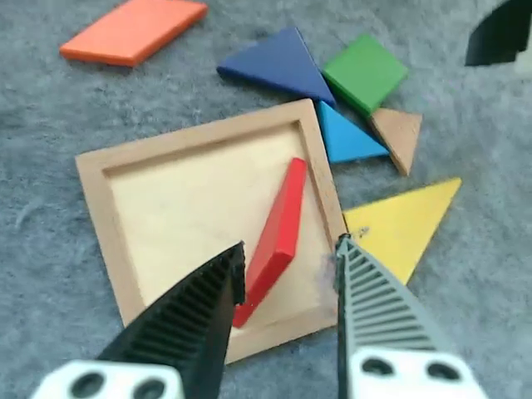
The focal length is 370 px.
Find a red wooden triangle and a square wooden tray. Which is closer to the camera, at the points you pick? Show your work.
Red wooden triangle: at (278, 233), depth ≈ 15.5 cm
Square wooden tray: at (96, 199), depth ≈ 17.9 cm
Depths: 15.5 < 17.9
Closer to the camera: red wooden triangle
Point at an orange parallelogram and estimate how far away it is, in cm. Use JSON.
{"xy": [134, 29], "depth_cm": 18.3}
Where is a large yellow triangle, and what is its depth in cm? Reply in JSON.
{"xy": [403, 224], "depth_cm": 20.2}
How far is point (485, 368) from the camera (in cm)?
21.8
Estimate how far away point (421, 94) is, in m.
0.217
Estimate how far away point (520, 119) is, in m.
0.227
